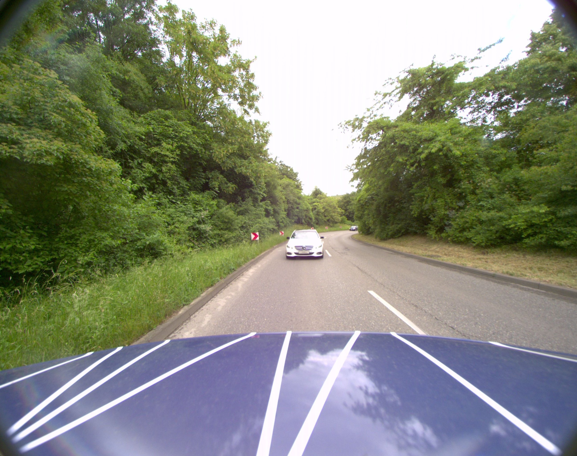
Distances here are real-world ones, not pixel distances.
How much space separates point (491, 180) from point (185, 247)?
13653 mm

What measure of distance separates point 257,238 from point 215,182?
4.35m

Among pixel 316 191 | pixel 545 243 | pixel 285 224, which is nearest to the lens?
pixel 545 243

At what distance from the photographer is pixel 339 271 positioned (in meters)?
7.63

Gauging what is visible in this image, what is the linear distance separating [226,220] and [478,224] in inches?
481

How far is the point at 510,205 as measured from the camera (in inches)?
279

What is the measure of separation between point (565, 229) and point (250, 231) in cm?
1354

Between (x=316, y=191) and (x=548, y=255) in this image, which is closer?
(x=548, y=255)

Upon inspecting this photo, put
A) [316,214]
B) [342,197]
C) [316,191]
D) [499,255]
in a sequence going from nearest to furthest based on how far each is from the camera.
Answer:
[499,255] → [316,214] → [316,191] → [342,197]

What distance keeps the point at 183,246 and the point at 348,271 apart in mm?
6907

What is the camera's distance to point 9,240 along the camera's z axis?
10.2 feet

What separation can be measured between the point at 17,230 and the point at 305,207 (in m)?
39.6

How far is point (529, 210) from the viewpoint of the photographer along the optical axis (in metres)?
6.77

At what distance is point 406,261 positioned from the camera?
921 cm

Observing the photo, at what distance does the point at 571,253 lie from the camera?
5.53 metres

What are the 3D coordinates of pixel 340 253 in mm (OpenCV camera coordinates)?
(3093, 1438, 12460)

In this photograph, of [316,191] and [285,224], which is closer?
[285,224]

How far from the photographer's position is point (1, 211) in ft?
10.1

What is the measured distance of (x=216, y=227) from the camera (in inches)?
456

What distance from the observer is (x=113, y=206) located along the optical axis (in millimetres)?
4601

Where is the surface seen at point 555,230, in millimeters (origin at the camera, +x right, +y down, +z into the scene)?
(7730, -2, 5882)

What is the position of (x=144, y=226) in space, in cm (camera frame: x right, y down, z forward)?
(-467, -11, 653)
